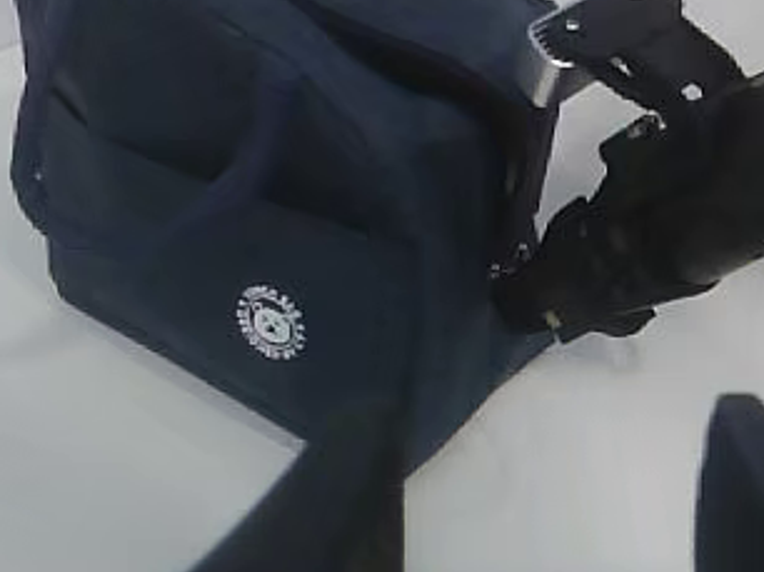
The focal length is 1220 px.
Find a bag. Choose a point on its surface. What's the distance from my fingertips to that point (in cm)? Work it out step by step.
Where the fingertips would meet: at (555, 523), depth ≈ 12.0 cm
Bag: at (280, 156), depth ≈ 43.8 cm
Ahead = object depth - fingertip depth = 43.8 - 12.0 = 31.8 cm
Right of the fingertips ≈ -9.1 cm
Down from the fingertips ≈ -3.7 cm
Total distance = sqrt(ahead^2 + right^2 + down^2) = sqrt(31.8^2 + (-9.1)^2 + (-3.7)^2) = 33.3 cm
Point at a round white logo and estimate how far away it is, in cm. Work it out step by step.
Position in the image: (268, 318)
Edges: (242, 294), (298, 351)
Size in the image = sqrt((298 - 242)^2 + (351 - 294)^2) = 80 px
Physical size ≈ 3.2 cm
Depth = focal length * physical size / size in the image = 1220 * 3.2 / 80 = 48.8 cm
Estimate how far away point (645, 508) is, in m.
0.525
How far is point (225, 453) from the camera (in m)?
0.535
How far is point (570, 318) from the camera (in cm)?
49.5
